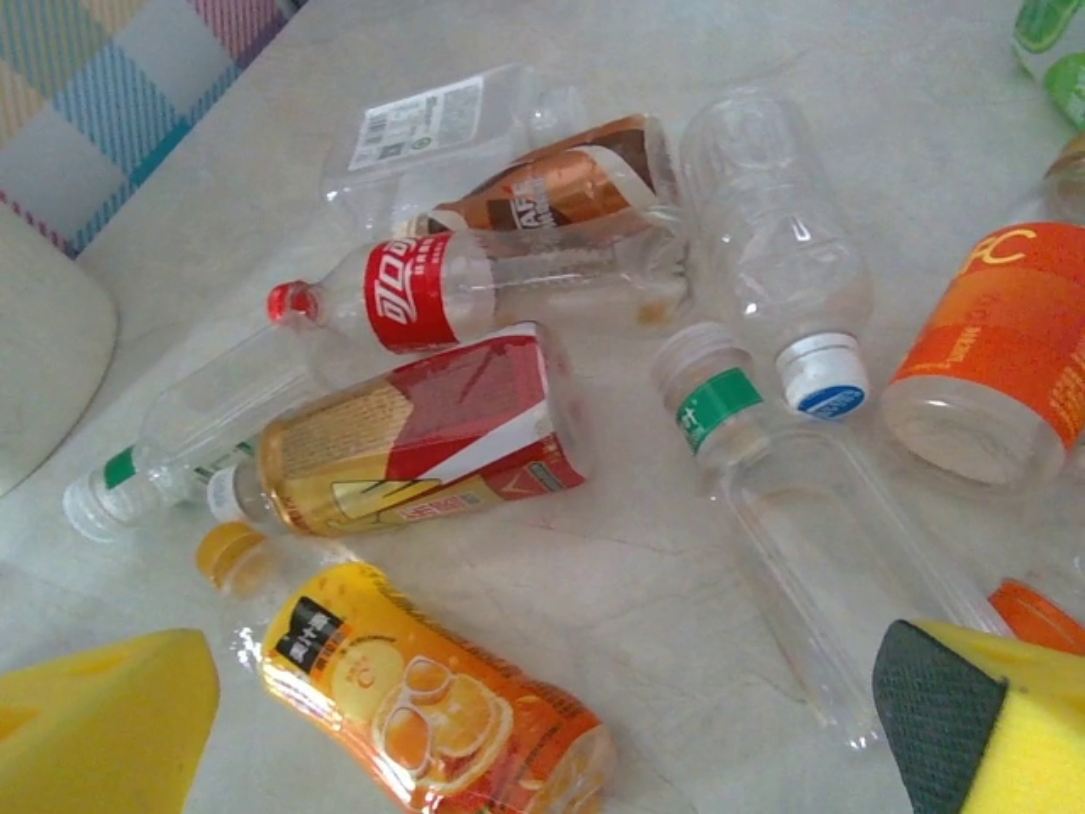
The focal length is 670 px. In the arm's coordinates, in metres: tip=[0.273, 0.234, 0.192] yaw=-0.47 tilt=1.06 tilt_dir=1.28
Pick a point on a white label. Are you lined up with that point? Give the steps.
White label: at (431, 119)
Spot straight below the gripper: (699, 769)
Gap right in the image: about -0.107 m
Gap up in the image: about 0.353 m
Image right, in the arm's axes = (cos(yaw), sin(yaw)) = (cos(-0.47), sin(-0.47)) = (0.892, -0.453)
Image up, in the arm's axes = (-sin(yaw), cos(yaw)) = (0.453, 0.892)
Move = gap right * image right + gap up * image up = -0.107 * (0.892, -0.453) + 0.353 * (0.453, 0.892) = (0.064, 0.363) m
Goal = tip + move = (0.273, 0.234) + (0.064, 0.363) = (0.337, 0.597) m
Distance to move = sqrt(0.064^2 + 0.363^2) = 0.369 m
Lined up (within 0.02 m)? 0.369 >= 0.02, so no
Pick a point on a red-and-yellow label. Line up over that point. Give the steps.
Red-and-yellow label: at (1004, 329)
Spot straight below the gripper: (699, 769)
Gap right in the image: about 0.124 m
Gap up in the image: about 0.119 m
Image right, in the arm's axes = (cos(yaw), sin(yaw)) = (cos(-0.47), sin(-0.47)) = (0.892, -0.453)
Image up, in the arm's axes = (-sin(yaw), cos(yaw)) = (0.453, 0.892)
Move = gap right * image right + gap up * image up = 0.124 * (0.892, -0.453) + 0.119 * (0.453, 0.892) = (0.165, 0.050) m
Goal = tip + move = (0.273, 0.234) + (0.165, 0.050) = (0.438, 0.284) m
Distance to move = sqrt(0.165^2 + 0.050^2) = 0.172 m
Lined up already (within 0.02 m)? 0.172 >= 0.02, so no
